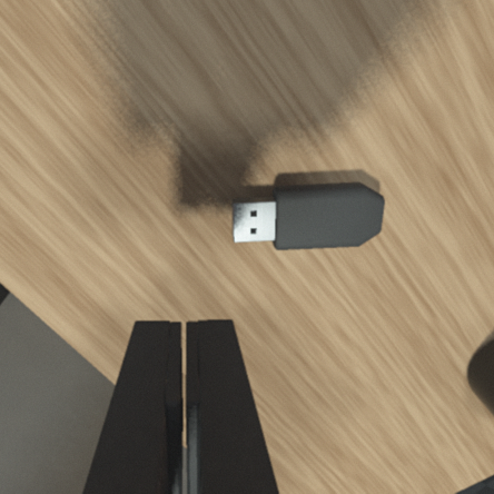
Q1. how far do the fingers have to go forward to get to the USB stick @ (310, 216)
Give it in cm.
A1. 4.3 cm

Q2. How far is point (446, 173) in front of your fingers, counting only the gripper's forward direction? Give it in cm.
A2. 5.1 cm

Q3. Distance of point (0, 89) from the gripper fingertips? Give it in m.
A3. 0.085 m

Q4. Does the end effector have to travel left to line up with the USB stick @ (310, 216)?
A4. nope

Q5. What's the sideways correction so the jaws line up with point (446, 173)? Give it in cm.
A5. 7.5 cm to the right

